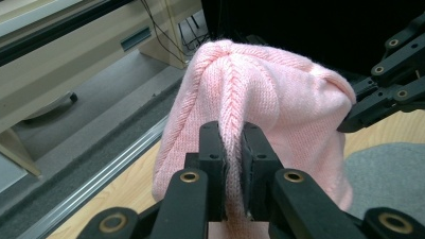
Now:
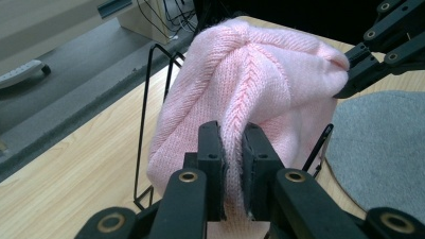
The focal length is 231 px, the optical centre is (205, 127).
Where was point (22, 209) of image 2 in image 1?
out of view
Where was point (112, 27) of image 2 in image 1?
[133, 54]
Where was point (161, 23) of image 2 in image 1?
[177, 50]
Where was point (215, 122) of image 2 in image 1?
moved
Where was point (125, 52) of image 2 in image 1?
[145, 78]
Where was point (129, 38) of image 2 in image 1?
[148, 64]
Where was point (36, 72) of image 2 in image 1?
[65, 100]
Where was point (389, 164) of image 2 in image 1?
hidden
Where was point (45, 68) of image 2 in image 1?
[72, 96]
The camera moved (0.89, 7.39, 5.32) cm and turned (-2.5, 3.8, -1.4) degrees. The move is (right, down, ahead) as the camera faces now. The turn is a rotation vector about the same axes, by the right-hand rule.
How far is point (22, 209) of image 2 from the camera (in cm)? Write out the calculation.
Same point in image 1: out of view, so can't triangulate
Depth ≈ 30.8 cm
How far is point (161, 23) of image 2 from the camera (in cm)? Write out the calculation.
Same point in image 1: (177, 50)
Lens distortion: small
Corrected for the turn = (177, 50) rotated by (2.5, -3.8, 1.4) degrees = (163, 37)
Shift in y = 37 − 23 = 14 px
Pixels from centre = 37 − 127 = -90 px
Depth = (focal length × move down − pixels from centre × move ahead) / shift = (231 × 7.39 − (-90) × 5.32) / 14 = (1707.09 − (-478.8)) / 14 = 2185.89 / 14 = 156.1 cm
